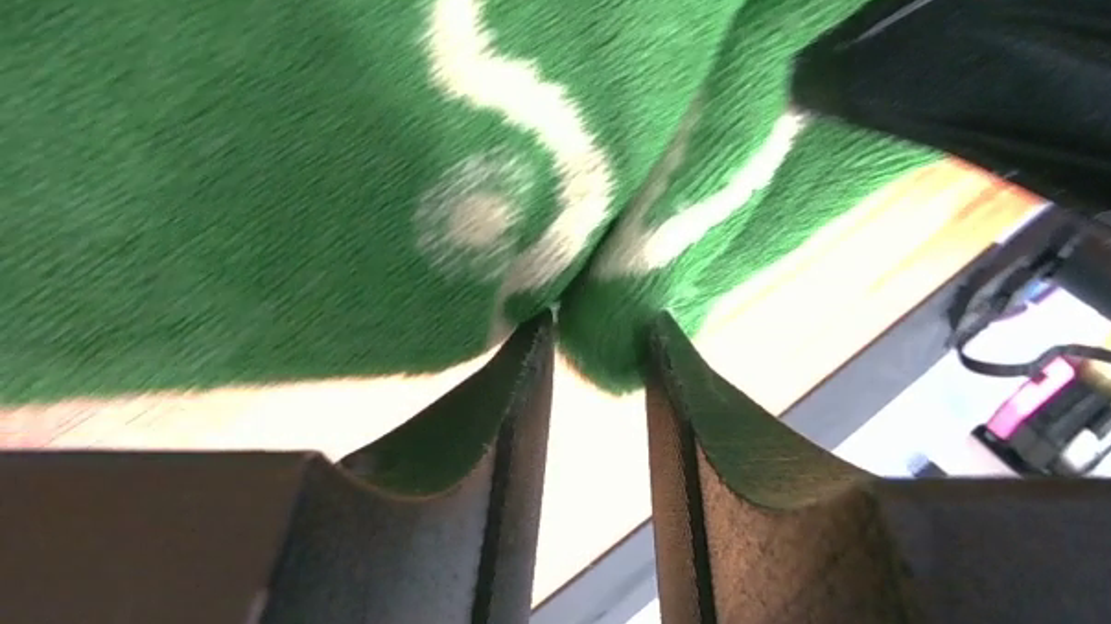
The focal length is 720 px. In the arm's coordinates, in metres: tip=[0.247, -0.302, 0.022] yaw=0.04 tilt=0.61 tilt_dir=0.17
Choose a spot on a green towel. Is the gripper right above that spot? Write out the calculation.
Green towel: at (382, 70)
Where the gripper would land: (596, 330)
Offset right in the image ≈ -0.028 m
Offset up in the image ≈ 0.068 m
Image right, in the arm's axes = (cos(yaw), sin(yaw)) = (cos(0.04), sin(0.04)) = (0.999, 0.040)
Image up, in the arm's axes = (-sin(yaw), cos(yaw)) = (-0.040, 0.999)
Move = offset right · image right + offset up · image up = -0.028 · (0.999, 0.040) + 0.068 · (-0.040, 0.999) = (-0.031, 0.067) m
New position = tip + move = (0.247, -0.302) + (-0.031, 0.067) = (0.216, -0.235) m
Distance to move = √((-0.031)² + 0.067²) = 0.074 m
Lined up (within 0.02 m)? 0.074 ≥ 0.02, so no
